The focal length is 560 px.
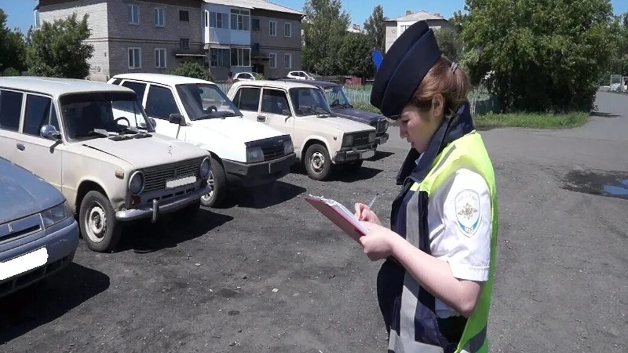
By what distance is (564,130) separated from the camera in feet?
77.2

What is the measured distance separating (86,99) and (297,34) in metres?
55.3

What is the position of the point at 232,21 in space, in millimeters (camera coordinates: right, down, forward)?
(-7578, -14373, 52281)

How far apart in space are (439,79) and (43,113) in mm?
6403

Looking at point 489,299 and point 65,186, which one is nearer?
point 489,299

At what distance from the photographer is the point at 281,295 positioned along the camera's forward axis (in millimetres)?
5496

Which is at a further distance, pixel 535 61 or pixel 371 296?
pixel 535 61

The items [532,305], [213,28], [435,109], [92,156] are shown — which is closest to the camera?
[435,109]

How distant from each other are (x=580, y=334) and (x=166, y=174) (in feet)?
15.4

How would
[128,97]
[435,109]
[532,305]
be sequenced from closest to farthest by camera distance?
[435,109]
[532,305]
[128,97]

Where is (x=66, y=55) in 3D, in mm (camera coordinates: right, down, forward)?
(-14615, -7156, 33281)

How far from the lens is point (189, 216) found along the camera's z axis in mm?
7832

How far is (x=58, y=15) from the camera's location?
46.2 meters

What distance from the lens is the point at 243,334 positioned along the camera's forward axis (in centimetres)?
466

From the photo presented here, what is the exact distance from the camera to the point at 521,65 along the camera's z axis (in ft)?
90.9

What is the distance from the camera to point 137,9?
144 feet

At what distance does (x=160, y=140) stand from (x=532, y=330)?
501 cm

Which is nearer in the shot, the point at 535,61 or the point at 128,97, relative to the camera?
the point at 128,97

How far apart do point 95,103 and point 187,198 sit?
1774mm

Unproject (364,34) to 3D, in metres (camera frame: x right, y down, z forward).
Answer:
(6.63, -18.65, 74.19)

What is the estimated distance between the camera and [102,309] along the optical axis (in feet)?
16.6

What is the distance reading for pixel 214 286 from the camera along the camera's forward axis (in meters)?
5.68

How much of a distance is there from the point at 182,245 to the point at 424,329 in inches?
214
